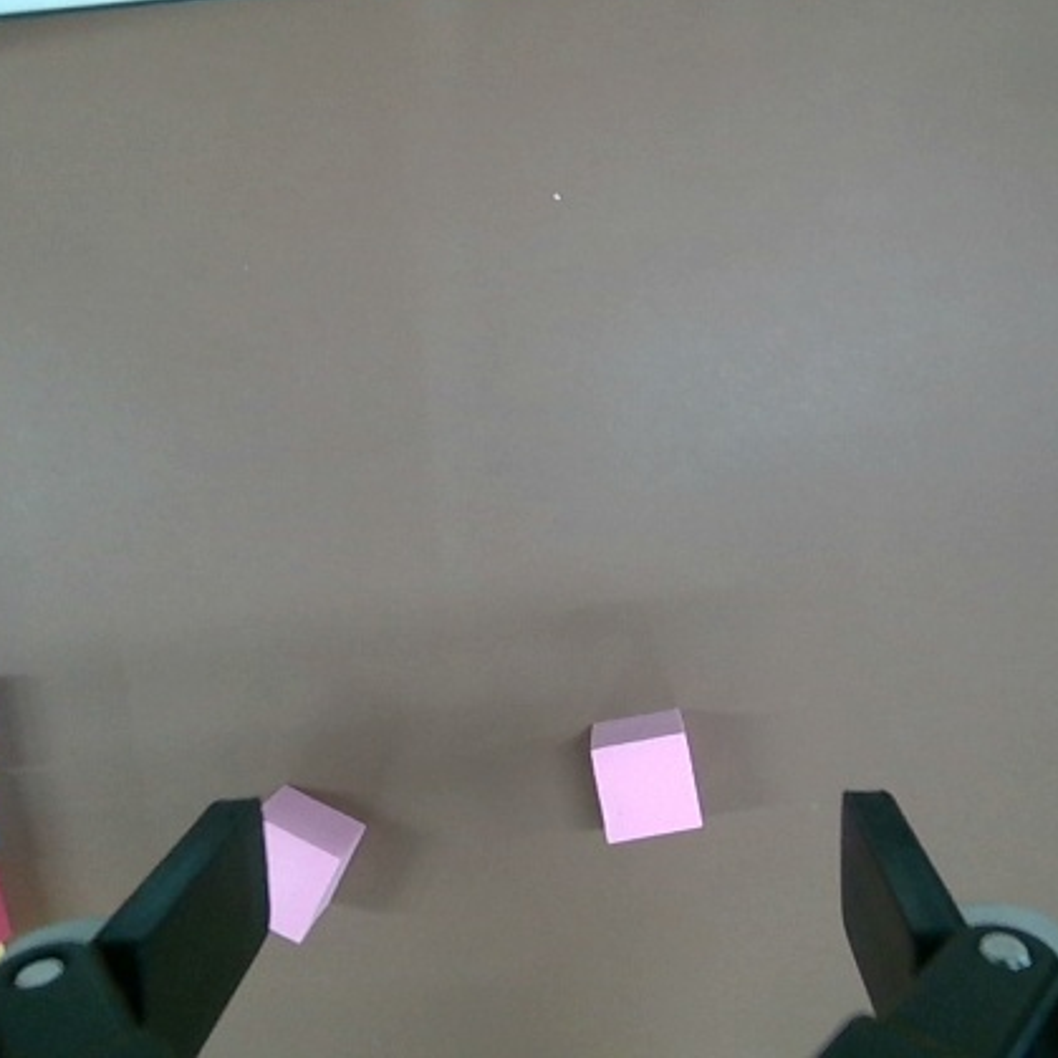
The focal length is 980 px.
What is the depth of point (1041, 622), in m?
0.663
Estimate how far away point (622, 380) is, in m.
0.670
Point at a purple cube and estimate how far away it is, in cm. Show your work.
Location: (640, 753)
Edge pixels: (634, 718), (655, 835)
Size in the image = √((655 - 634)² + (835 - 718)²) = 119 px
Real size ≈ 7.2 cm
Depth = focal length × real size / size in the image = 980 × 7.2 / 119 = 59.3 cm
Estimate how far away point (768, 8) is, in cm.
67.3
